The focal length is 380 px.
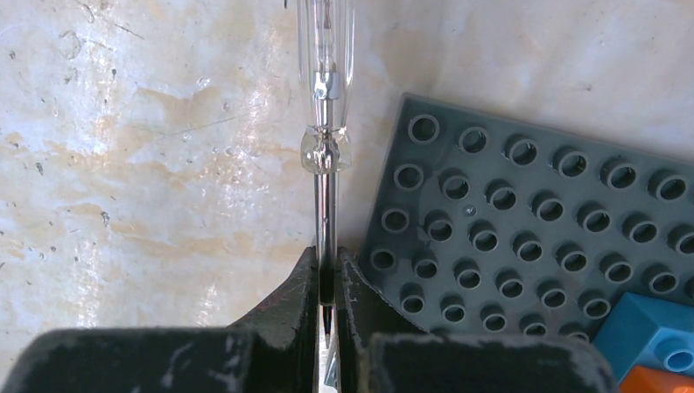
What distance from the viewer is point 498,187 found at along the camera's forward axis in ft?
0.431

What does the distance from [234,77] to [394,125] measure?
0.186ft

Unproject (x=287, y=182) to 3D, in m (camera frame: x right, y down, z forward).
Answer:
(-0.022, -0.005, 0.141)

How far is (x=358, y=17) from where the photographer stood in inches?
4.68

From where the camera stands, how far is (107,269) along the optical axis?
0.528 feet

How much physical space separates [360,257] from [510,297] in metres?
0.060

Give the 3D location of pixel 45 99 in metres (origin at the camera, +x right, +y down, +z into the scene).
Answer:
(-0.109, -0.035, 0.134)

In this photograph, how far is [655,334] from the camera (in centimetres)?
13.0

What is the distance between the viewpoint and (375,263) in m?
0.148

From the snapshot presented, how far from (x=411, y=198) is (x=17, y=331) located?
199 mm

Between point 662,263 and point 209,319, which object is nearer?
point 662,263

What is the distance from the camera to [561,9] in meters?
0.115

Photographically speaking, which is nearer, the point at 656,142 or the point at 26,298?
the point at 656,142

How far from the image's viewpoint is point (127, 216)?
15.0cm

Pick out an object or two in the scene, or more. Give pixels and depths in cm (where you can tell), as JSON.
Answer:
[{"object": "clear-handled screwdriver", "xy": [325, 122]}, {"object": "grey baseplate", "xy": [529, 237], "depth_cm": 13.7}, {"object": "blue brick", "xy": [660, 342], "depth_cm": 13.1}]

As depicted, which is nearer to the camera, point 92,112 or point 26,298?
point 92,112

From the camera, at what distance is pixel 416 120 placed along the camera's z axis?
0.413 ft
